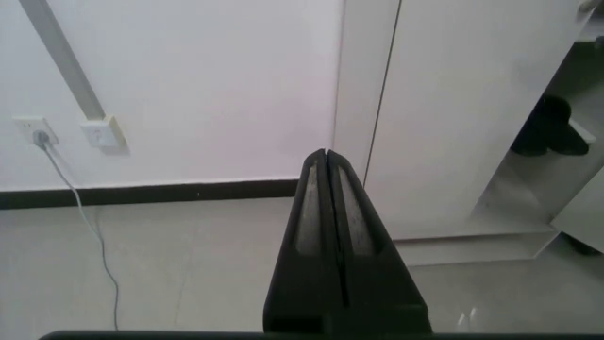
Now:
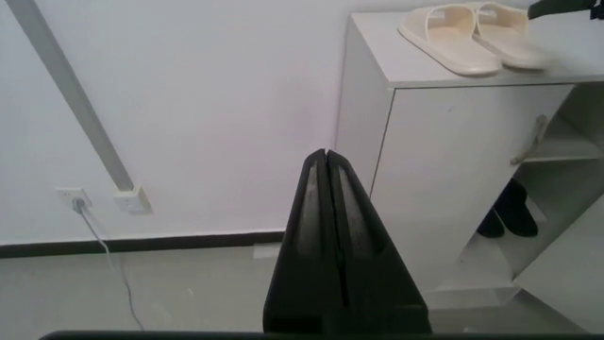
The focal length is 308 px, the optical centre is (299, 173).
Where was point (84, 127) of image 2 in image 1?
[37, 23]
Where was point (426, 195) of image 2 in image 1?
[458, 68]
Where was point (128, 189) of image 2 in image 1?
[98, 118]
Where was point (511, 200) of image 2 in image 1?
[550, 118]
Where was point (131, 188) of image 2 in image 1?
[102, 117]
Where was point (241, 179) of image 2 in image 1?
[230, 107]
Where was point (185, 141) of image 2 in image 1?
[162, 50]
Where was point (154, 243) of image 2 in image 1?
[133, 193]
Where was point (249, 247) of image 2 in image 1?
[243, 201]
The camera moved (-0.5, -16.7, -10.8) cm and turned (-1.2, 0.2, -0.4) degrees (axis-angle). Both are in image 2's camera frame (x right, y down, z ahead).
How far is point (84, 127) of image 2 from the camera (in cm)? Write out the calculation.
In image 1: (37, 23)
Lens distortion: small
Without the rotation = (37, 23) rotated by (1.2, -0.2, 0.4) degrees = (33, 13)
Shift in y = 13 - 127 = -114 px
Pixels from centre = 13 - 173 = -160 px
Depth = (focal length · move down - pixels from centre · move ahead) / shift = (308 · (-16.7) - (-160) · (-10.8)) / (-114) = (-5143.6 - 1728) / (-114) = -6871.6 / (-114) = 60.3 cm
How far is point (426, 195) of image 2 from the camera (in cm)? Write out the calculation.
In image 1: (458, 68)
Lens distortion: small
Without the rotation = (458, 68) rotated by (1.2, -0.2, 0.4) degrees = (459, 62)
Shift in y = 62 - 195 = -133 px
Pixels from centre = 62 - 173 = -111 px
Depth = (focal length · move down - pixels from centre · move ahead) / shift = (308 · (-16.7) - (-111) · (-10.8)) / (-133) = (-5143.6 - 1198.8) / (-133) = -6342.4 / (-133) = 47.7 cm
